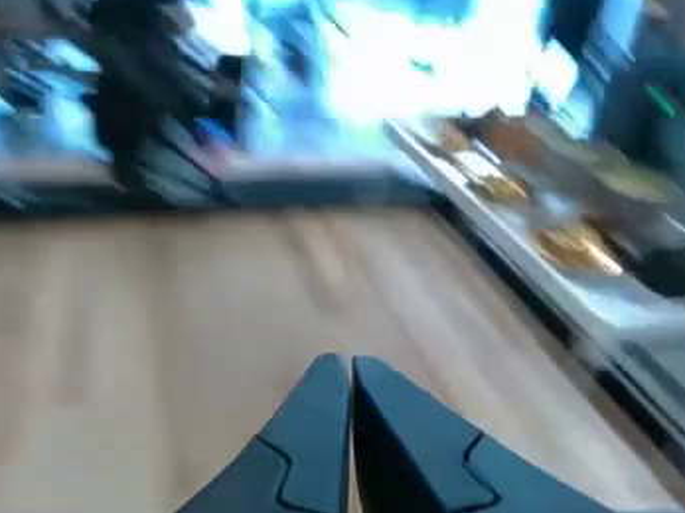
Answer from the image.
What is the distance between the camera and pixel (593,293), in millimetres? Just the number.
373

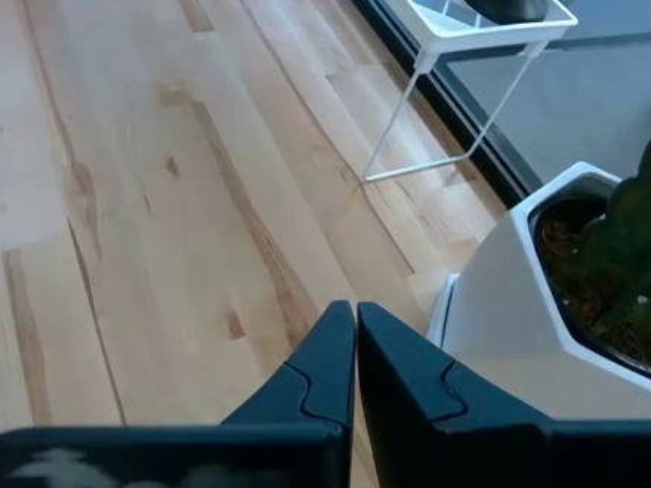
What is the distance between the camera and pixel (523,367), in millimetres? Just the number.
247

